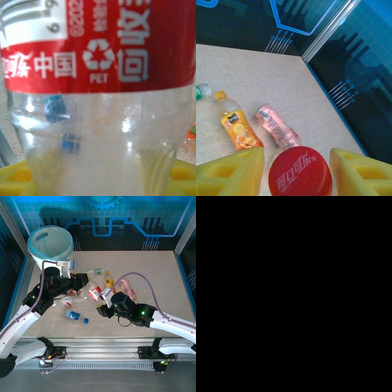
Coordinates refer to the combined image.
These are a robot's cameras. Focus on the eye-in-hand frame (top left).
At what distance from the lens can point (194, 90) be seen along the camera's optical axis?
1.202 ft

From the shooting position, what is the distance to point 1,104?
38.7 centimetres

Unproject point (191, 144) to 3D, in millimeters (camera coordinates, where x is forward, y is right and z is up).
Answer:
(275, 163, -81)

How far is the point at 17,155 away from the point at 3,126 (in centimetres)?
8.0

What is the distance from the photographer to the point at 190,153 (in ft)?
0.975

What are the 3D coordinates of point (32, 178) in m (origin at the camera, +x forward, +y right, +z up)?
(0.062, -0.026, -0.032)

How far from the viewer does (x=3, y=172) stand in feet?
0.217

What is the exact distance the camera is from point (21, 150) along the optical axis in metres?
0.313

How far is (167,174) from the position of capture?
6.5 cm

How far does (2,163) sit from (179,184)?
0.357m

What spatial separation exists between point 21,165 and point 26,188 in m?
0.020

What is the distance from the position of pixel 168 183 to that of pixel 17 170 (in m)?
0.063

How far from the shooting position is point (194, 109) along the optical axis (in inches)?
13.49

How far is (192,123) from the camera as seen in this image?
327 mm
